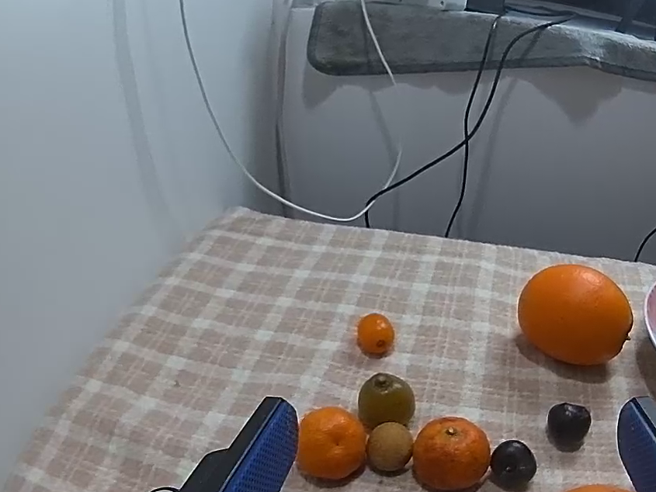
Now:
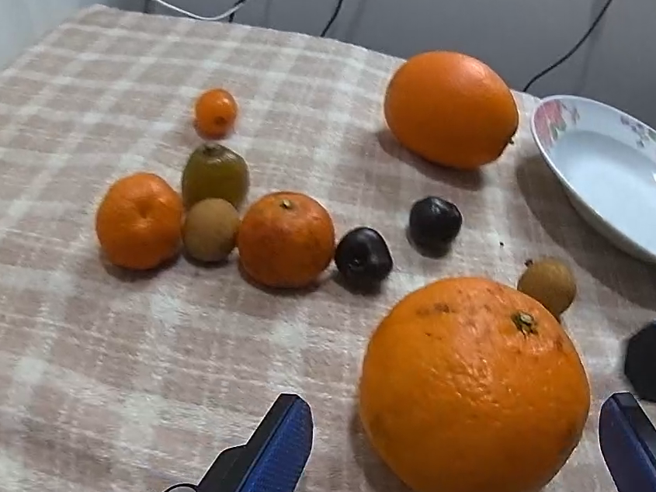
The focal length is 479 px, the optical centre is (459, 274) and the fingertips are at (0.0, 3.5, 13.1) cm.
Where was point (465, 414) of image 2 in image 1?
out of view
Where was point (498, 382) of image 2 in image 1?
out of view
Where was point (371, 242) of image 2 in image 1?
[519, 452]
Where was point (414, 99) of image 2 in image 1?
[543, 314]
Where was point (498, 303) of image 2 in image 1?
out of view
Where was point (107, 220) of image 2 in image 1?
[306, 448]
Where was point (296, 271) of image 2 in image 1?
[462, 480]
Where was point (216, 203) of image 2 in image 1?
[391, 427]
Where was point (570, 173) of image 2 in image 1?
out of view
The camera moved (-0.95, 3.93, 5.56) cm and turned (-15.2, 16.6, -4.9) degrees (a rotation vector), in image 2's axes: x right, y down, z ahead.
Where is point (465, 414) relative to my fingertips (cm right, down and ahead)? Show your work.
Same point in image 1: out of view, so can't triangulate
Depth by eye ≈ 11.5 cm
Right of the camera = (x - centre x) * depth / focal length = (465 - 459) * 11.5 / 479 = 0.1 cm
Down from the camera = (y - centre y) * depth / focal length = (414 - 274) * 11.5 / 479 = 3.4 cm
From the fingertips = (right, down, depth) - fingertips = (0.1, 3.4, 11.5) - (0.0, 3.5, 13.1) = (0.1, -0.1, -1.6) cm
Between the fingers? yes
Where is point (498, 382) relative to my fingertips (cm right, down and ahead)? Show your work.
Same point in image 1: out of view, so can't triangulate
Depth by eye ≈ 11.8 cm
Right of the camera = (x - centre x) * depth / focal length = (498 - 459) * 11.8 / 479 = 1.0 cm
Down from the camera = (y - centre y) * depth / focal length = (382 - 274) * 11.8 / 479 = 2.7 cm
From the fingertips = (right, down, depth) - fingertips = (1.0, 2.7, 11.8) - (0.0, 3.5, 13.1) = (1.0, -0.8, -1.3) cm
Between the fingers? maybe
